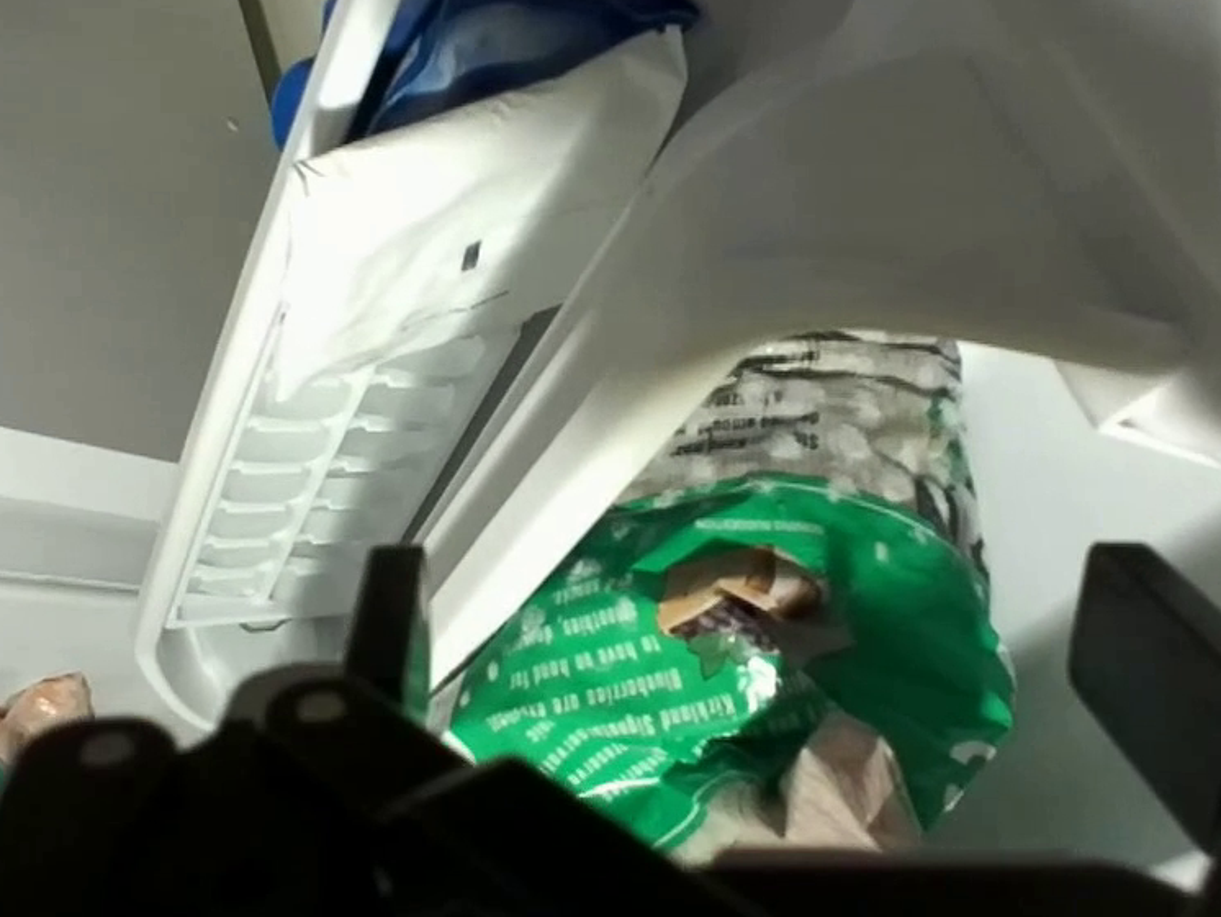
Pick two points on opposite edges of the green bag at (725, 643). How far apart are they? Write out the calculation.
True span ~ 6.7 cm
Opposite edges: (712, 483), (737, 781)
Span in pixels = sqrt((737 - 712)**2 + (781 - 483)**2) = 299 px
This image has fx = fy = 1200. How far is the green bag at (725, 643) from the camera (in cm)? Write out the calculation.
Distance from the camera = focal length * true span / span in pixels = 1200 * 6.7 / 299 = 26.9 cm
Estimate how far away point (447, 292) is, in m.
0.430
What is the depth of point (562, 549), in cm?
27.2
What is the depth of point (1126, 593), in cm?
14.7
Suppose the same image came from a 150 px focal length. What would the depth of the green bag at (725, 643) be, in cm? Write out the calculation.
Distance from the camera = focal length * true span / span in pixels = 150 * 6.7 / 299 = 3.4 cm
